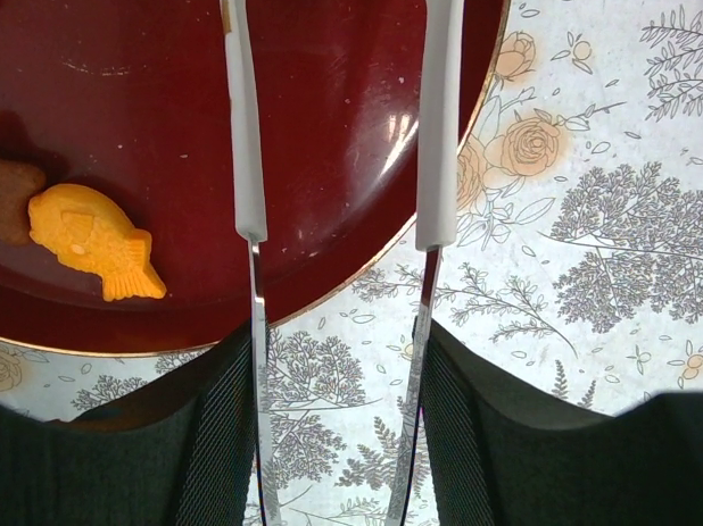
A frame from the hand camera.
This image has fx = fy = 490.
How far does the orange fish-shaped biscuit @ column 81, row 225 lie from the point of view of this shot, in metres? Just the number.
0.195
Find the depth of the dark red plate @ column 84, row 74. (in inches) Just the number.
7.6
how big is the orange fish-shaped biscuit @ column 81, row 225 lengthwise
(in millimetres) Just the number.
64
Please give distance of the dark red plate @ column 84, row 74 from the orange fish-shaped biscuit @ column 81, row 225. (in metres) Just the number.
0.060
